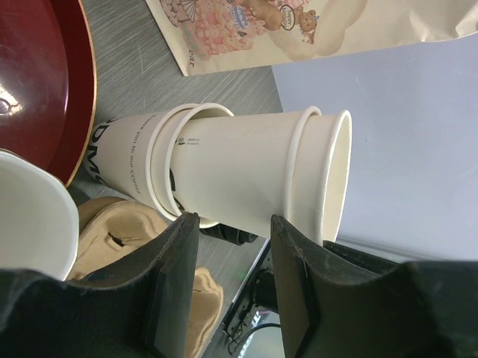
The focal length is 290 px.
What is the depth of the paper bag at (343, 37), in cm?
25.7
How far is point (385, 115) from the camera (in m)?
0.521
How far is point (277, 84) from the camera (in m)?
0.554
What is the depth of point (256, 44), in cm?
26.7
